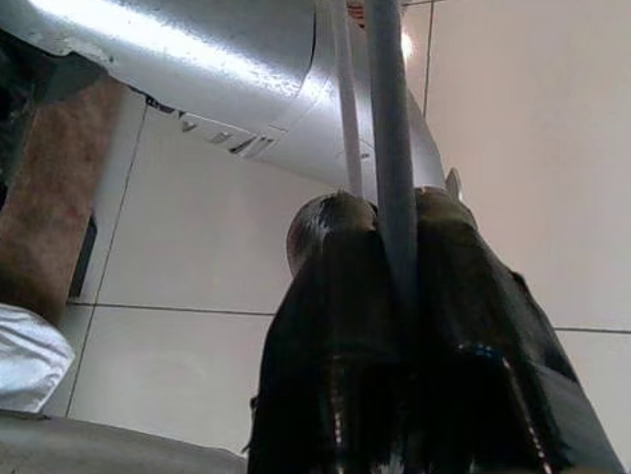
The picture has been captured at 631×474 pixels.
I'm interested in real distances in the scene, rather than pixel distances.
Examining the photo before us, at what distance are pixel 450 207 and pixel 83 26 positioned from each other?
18.7 cm

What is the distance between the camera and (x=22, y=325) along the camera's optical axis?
2.533ft

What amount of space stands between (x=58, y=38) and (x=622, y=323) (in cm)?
69.5

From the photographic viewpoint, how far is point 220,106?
0.24m

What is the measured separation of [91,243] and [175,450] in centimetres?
81.8

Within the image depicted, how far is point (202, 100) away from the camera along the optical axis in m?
0.24

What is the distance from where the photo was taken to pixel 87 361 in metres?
0.92

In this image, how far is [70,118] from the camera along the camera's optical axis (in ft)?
2.85

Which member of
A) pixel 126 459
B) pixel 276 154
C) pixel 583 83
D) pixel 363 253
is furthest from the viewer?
pixel 583 83

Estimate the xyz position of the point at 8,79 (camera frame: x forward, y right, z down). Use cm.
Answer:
(20.9, -11.4, -5.9)

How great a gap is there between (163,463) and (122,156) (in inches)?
35.49

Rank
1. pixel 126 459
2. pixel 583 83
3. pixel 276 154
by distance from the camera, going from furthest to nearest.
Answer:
pixel 583 83 > pixel 276 154 > pixel 126 459

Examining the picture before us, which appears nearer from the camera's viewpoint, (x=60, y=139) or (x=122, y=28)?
(x=122, y=28)

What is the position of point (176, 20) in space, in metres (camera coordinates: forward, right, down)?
(0.216, -0.055, -0.086)

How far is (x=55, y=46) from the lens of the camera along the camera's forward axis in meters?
0.21

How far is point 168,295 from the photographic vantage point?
889 millimetres

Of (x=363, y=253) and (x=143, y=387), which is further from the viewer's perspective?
(x=143, y=387)

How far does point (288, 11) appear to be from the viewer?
23.8 cm

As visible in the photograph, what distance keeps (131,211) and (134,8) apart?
0.81m

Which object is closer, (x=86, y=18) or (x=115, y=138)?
(x=86, y=18)

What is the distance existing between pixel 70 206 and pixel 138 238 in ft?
0.40

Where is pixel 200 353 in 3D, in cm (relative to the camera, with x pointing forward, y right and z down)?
(83.8, -17.6, 17.9)

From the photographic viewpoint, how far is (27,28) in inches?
8.24
